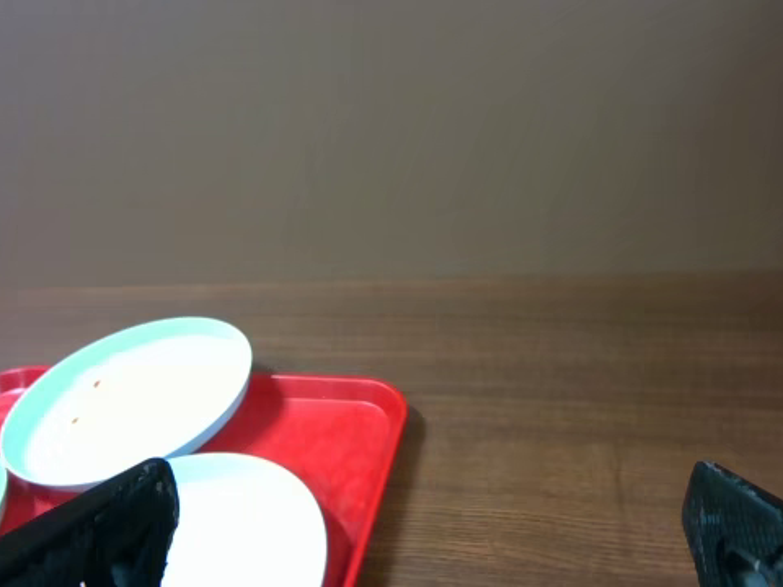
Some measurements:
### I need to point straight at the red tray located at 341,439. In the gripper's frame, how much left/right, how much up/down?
6.6 cm left and 18.4 cm down

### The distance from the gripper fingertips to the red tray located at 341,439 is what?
30.1 cm

